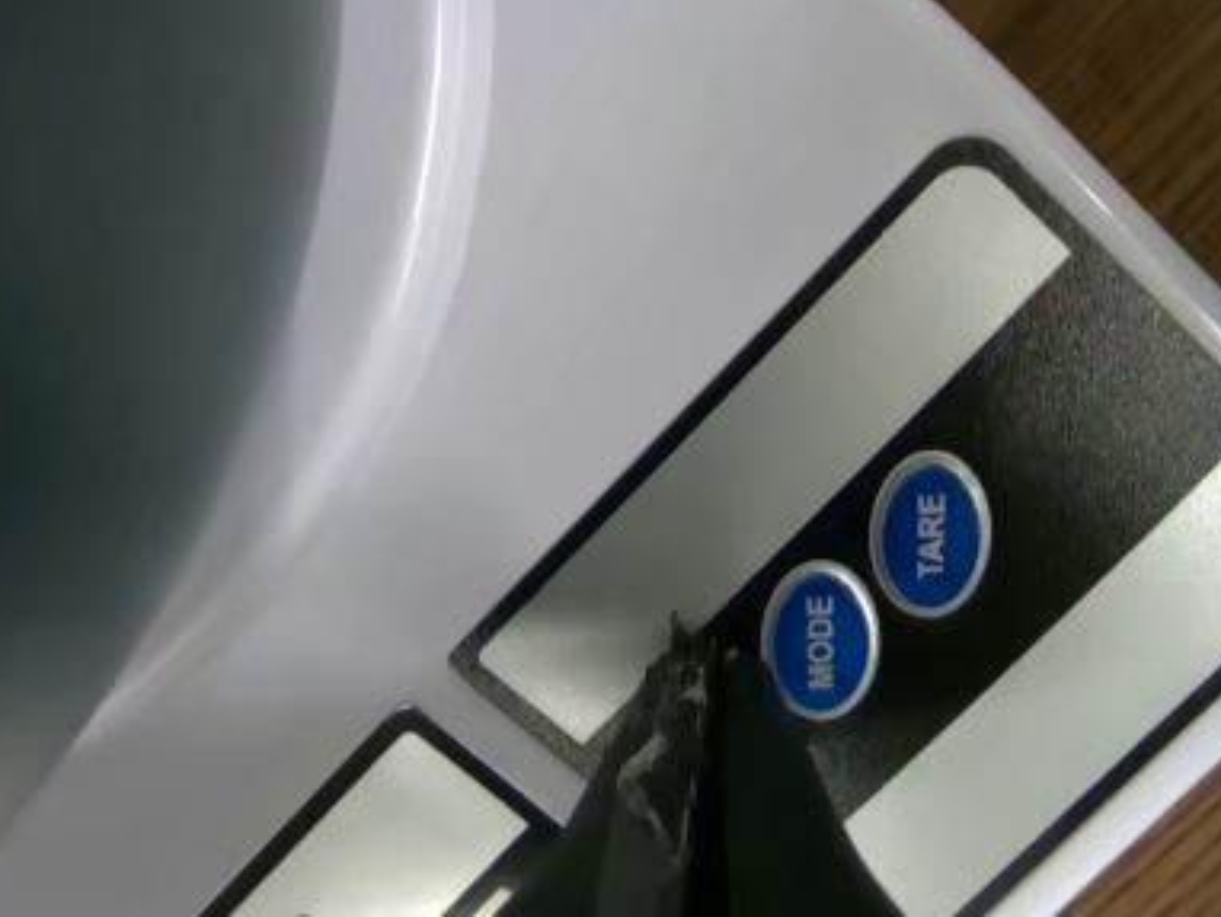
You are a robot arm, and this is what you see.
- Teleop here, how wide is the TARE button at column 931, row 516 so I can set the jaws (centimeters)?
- 1.1 cm
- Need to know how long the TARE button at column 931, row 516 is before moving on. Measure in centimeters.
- 1.5 cm
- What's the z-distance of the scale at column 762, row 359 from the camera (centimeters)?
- 9.3 cm
